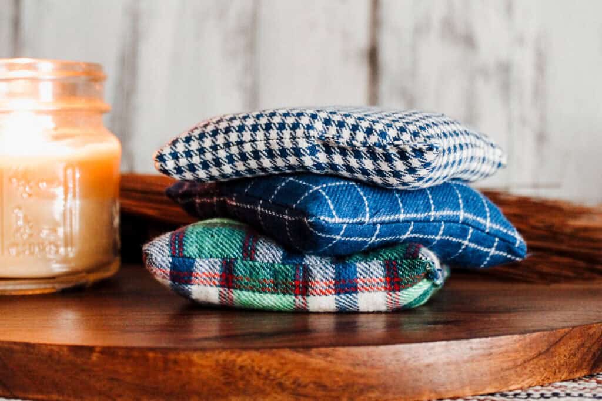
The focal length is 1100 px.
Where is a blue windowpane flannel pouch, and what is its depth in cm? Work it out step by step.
Position in the image: (361, 217)
Endpoints: (169, 193), (521, 236)
Apparent size = √((521 − 169)² + (236 − 193)²) = 355 px
True size ≈ 12.4 cm
Distance = focal length × true size / apparent size = 1100 × 12.4 / 355 = 38.4 cm
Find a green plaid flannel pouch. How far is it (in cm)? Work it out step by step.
Position in the image: (287, 274)
Endpoints: (146, 259), (442, 283)
Apparent size = √((442 − 146)² + (283 − 259)²) = 297 px
True size ≈ 10.3 cm
Distance = focal length × true size / apparent size = 1100 × 10.3 / 297 = 38.1 cm
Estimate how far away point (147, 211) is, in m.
0.504
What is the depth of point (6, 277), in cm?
41.3
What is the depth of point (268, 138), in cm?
37.6
